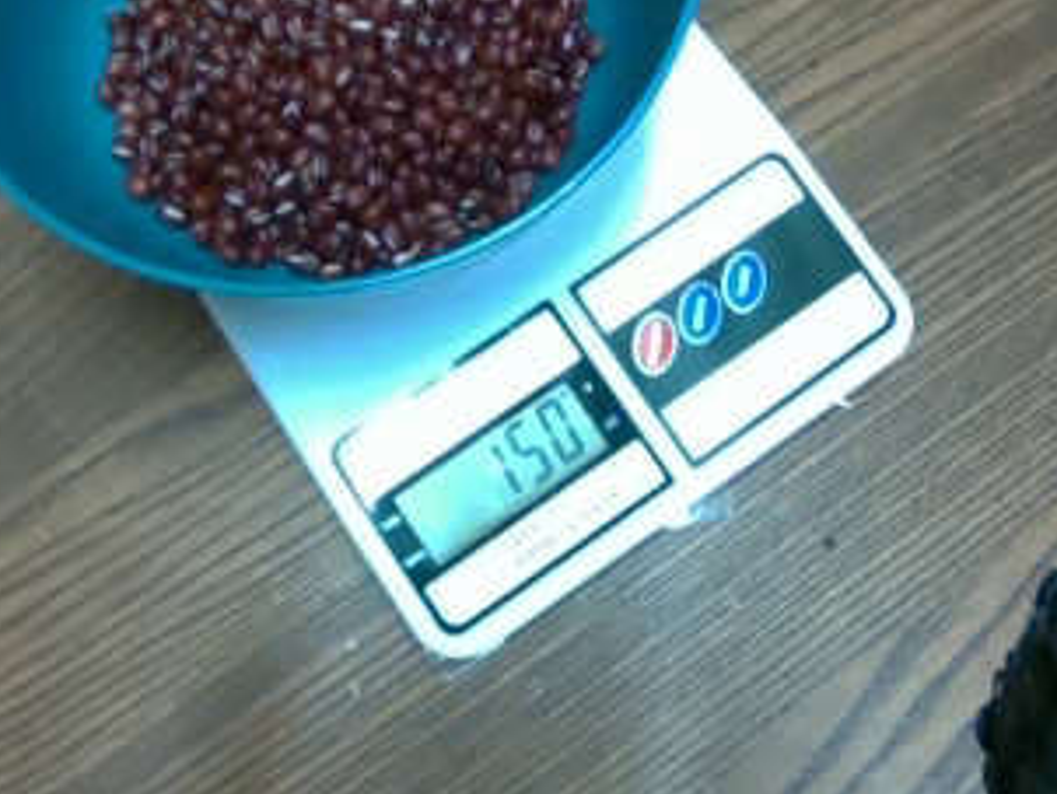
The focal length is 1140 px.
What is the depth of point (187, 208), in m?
0.275
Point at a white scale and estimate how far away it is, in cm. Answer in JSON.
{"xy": [526, 397], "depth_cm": 29.1}
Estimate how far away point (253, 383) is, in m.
0.312
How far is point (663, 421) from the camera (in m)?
0.290
